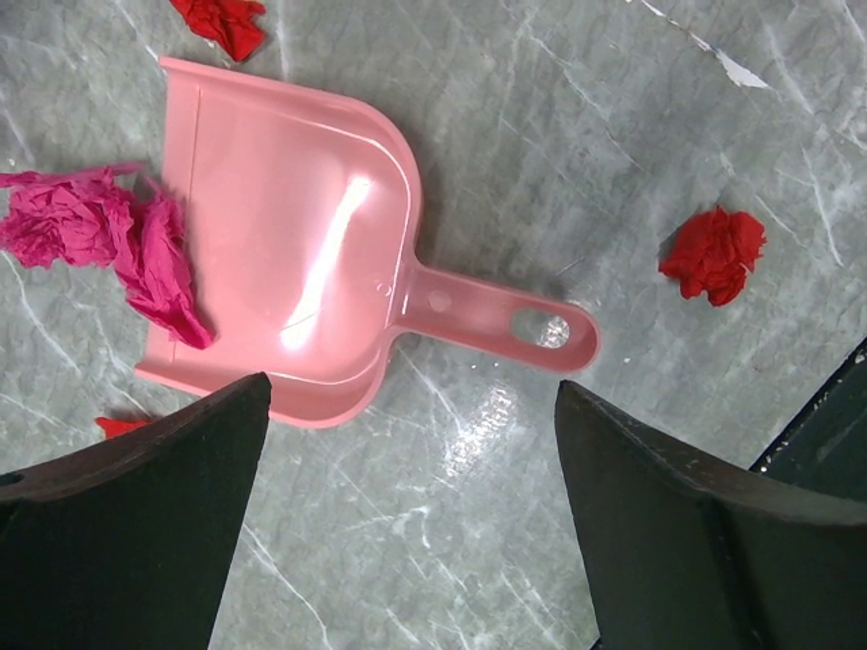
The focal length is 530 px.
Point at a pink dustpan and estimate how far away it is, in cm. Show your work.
Position in the image: (285, 244)
Endpoints: (329, 427), (397, 129)
Span in pixels = √((397 - 329)² + (427 - 129)²) = 306 px
Actual span ≈ 12.7 cm
Distance = focal length · actual span / span in pixels = 530 · 12.7 / 306 = 22.0 cm
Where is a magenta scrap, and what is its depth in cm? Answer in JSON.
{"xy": [121, 244], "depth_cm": 22.6}
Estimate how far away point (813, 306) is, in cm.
23.2
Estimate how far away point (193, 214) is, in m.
0.244
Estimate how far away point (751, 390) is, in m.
0.243
